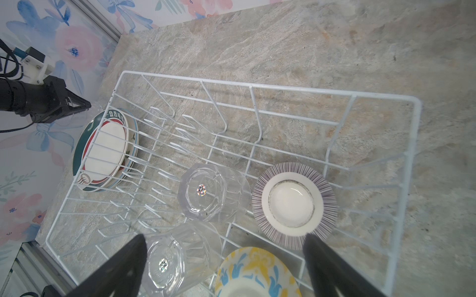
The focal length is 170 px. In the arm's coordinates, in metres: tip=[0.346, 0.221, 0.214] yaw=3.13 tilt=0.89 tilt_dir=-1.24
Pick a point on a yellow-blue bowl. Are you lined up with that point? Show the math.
Yellow-blue bowl: at (254, 273)
Spot straight below the gripper: (264, 226)
Error right in the picture ≈ -0.015 m
Error up in the picture ≈ -0.049 m
Picture right, in the arm's axes = (cos(yaw), sin(yaw)) = (cos(3.13), sin(3.13)) = (-1.000, 0.012)
Picture up, in the arm's axes = (-sin(yaw), cos(yaw)) = (-0.012, -1.000)
Move = error right × picture right + error up × picture up = -0.015 × (-1.000, 0.012) + (-0.049) × (-0.012, -1.000) = (0.016, 0.049) m
New position = tip + move = (0.346, 0.221) + (0.016, 0.049) = (0.362, 0.270) m
Length of the move = √(0.016² + 0.049²) = 0.052 m
Lined up (within 0.02 m)? 0.052 ≥ 0.02, so no
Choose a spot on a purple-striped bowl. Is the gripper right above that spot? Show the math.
Purple-striped bowl: at (293, 203)
Spot straight below the gripper: (264, 226)
Error right in the picture ≈ 0.039 m
Error up in the picture ≈ 0.024 m
Picture right, in the arm's axes = (cos(yaw), sin(yaw)) = (cos(3.13), sin(3.13)) = (-1.000, 0.012)
Picture up, in the arm's axes = (-sin(yaw), cos(yaw)) = (-0.012, -1.000)
Move = error right × picture right + error up × picture up = 0.039 × (-1.000, 0.012) + 0.024 × (-0.012, -1.000) = (-0.039, -0.024) m
New position = tip + move = (0.346, 0.221) + (-0.039, -0.024) = (0.307, 0.197) m
Length of the move = √((-0.039)² + (-0.024)²) = 0.046 m
Lined up (within 0.02 m)? 0.046 ≥ 0.02, so no
